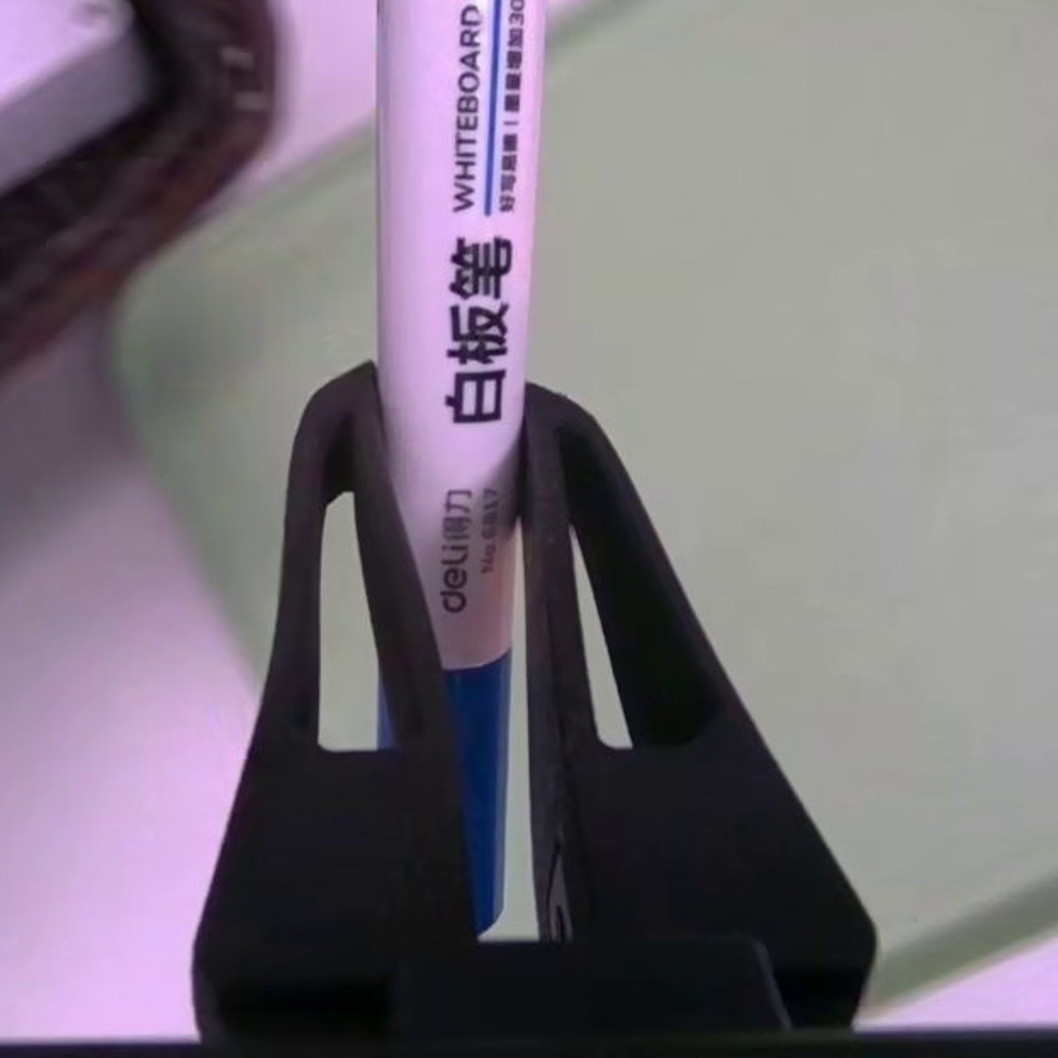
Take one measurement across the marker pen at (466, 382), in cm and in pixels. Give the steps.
True size ≈ 1.4 cm
Endpoints: (381, 381), (525, 383)
Size in pixels = sqrt((525 - 381)^2 + (383 - 381)^2) = 144 px
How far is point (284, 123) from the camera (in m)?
0.32
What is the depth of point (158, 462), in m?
0.33
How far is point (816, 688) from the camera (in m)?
0.29
